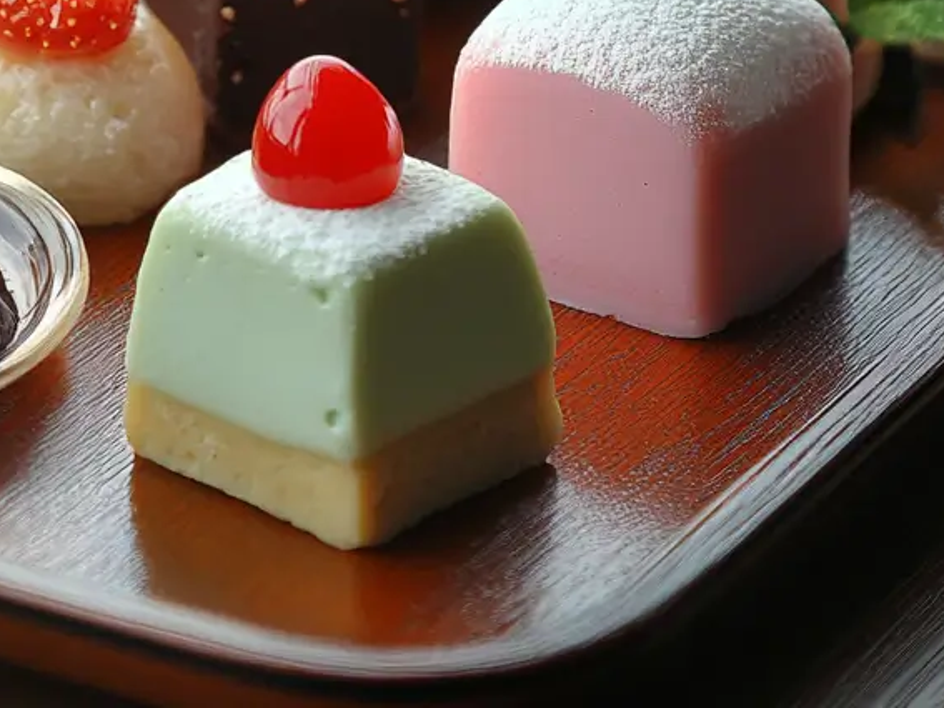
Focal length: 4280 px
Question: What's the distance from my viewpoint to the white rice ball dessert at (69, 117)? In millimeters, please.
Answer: About 651 mm from the camera.

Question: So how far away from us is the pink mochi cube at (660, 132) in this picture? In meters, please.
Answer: It's about 0.620 m away.

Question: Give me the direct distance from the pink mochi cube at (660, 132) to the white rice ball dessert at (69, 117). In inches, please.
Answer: That's roughly 3.7 in.

